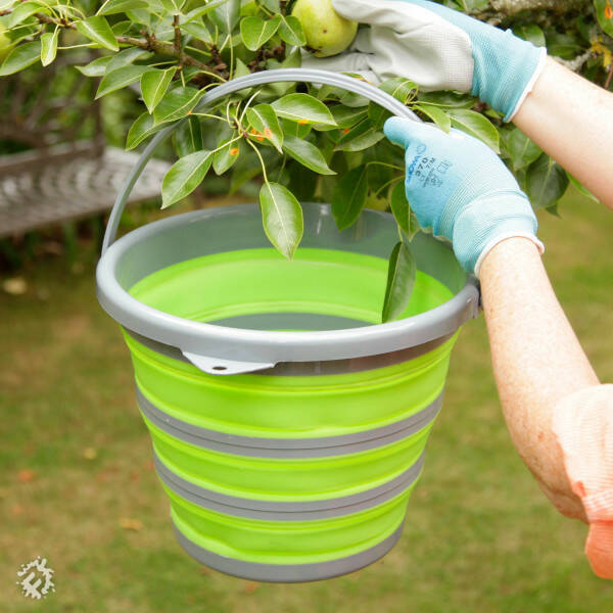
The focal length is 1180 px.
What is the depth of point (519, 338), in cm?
87.7
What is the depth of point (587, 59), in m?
1.135
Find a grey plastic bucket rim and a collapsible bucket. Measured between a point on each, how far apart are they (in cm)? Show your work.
Grey plastic bucket rim: pixel (255, 341), depth ≈ 90.1 cm
Collapsible bucket: pixel (281, 372), depth ≈ 92.9 cm
Offset in the image plane ≈ 3.1 cm
Depth offset = 92.9 - 90.1 = 2.8 cm
Straight-line distance = √(offset in the image plane² + depth offset²) = √(3.1² + 2.8²) = 4.2 cm
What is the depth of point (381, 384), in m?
0.959
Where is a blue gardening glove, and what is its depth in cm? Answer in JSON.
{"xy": [462, 191], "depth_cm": 96.4}
